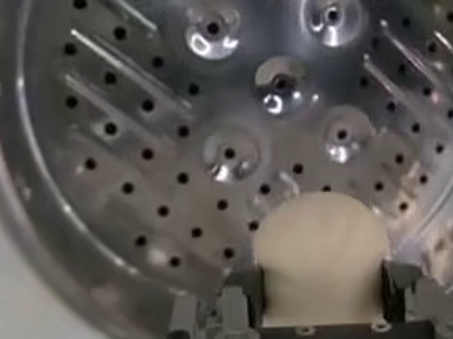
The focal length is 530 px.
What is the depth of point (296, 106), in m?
0.32
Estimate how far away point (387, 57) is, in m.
0.33
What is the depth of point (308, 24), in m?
0.31
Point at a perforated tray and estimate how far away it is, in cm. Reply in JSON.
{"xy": [263, 79], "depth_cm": 31.3}
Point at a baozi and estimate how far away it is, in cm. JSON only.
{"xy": [322, 254], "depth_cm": 22.3}
